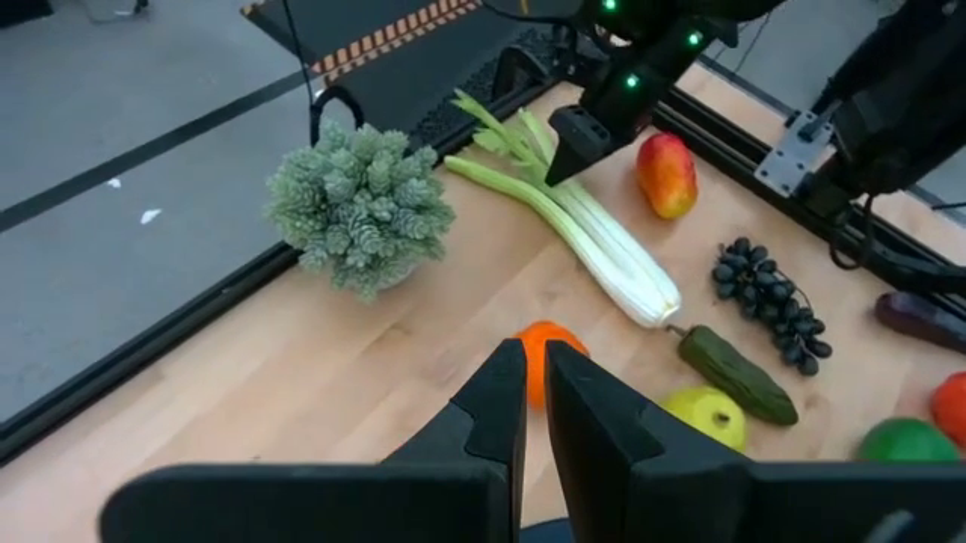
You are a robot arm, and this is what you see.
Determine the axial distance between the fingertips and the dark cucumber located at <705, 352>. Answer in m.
0.318 metres
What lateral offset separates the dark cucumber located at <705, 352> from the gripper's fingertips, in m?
Right: 0.198 metres
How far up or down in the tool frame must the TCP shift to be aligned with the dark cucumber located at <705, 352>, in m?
Down: 0.172 metres
